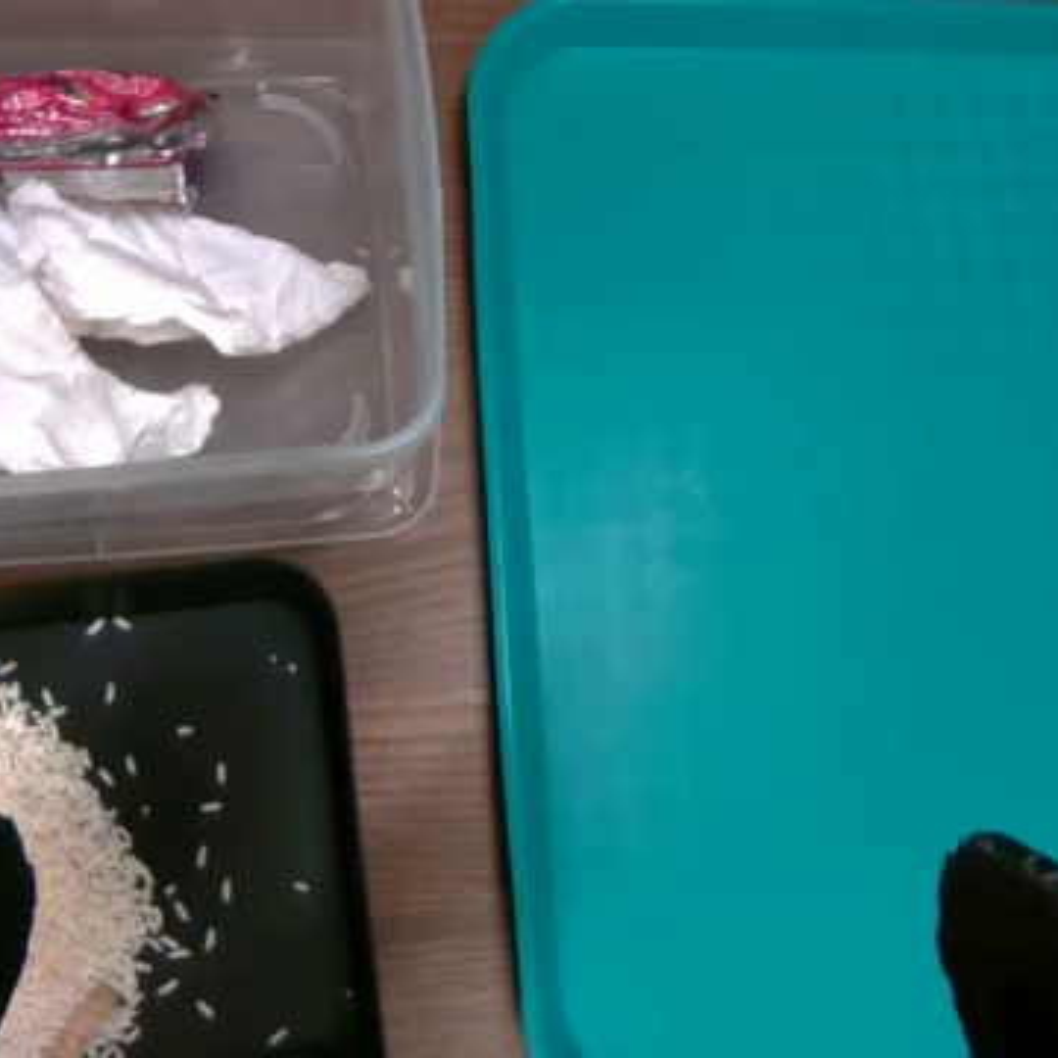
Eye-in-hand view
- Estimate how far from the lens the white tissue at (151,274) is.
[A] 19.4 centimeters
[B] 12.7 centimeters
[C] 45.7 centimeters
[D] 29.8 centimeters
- D
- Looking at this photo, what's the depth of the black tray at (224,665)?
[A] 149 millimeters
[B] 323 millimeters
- B
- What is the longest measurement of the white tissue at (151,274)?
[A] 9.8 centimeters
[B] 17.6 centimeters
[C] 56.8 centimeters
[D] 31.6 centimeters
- A
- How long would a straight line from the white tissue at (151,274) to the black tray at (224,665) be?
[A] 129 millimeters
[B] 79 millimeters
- A
